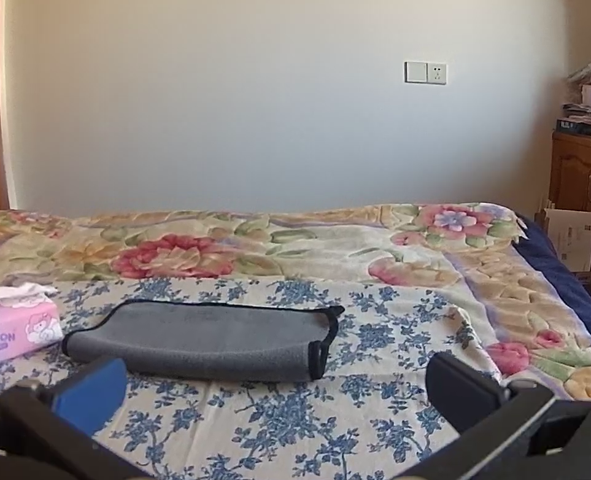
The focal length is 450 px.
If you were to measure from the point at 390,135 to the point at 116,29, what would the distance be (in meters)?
1.232

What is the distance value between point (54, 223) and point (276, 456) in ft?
3.268

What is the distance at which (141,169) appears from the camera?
1.855 metres

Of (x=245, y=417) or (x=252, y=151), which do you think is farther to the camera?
(x=252, y=151)

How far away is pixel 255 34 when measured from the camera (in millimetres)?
1670

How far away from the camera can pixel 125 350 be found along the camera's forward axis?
0.455 m

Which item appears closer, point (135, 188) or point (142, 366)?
point (142, 366)

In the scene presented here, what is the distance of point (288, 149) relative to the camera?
179.6 cm

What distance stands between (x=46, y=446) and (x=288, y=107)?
1778mm

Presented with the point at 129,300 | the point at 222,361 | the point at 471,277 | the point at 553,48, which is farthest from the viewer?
the point at 553,48

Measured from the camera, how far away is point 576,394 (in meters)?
0.426

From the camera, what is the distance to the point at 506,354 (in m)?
0.515

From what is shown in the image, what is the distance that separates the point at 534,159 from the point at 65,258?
176.9 centimetres

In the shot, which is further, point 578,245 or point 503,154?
point 503,154

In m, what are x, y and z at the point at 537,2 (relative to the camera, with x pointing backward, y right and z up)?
(-1.531, 1.031, 1.005)

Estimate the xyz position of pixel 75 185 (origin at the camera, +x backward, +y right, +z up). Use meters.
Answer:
(-1.897, -1.000, 0.255)

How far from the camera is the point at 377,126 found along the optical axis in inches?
68.81

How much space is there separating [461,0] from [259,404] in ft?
5.794

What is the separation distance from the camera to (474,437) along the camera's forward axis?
68 mm

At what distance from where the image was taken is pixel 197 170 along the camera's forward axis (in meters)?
1.843

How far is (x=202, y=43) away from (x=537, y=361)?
5.447ft

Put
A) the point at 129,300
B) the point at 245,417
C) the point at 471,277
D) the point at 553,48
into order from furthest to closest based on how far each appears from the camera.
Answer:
the point at 553,48 > the point at 471,277 > the point at 129,300 > the point at 245,417

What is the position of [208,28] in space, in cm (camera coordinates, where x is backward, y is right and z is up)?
(-167.0, -34.1, 85.3)
